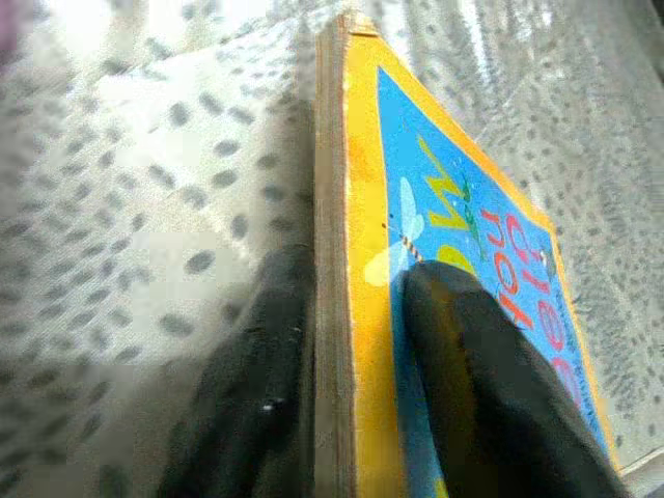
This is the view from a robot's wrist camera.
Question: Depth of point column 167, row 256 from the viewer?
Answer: 10.2 centimetres

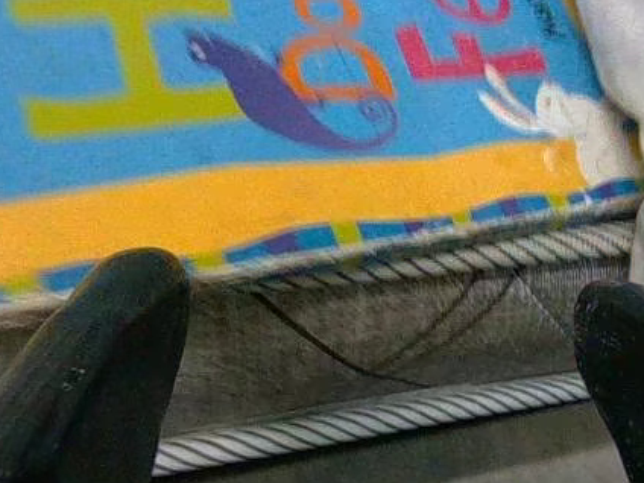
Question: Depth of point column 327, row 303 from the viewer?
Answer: 13.8 centimetres

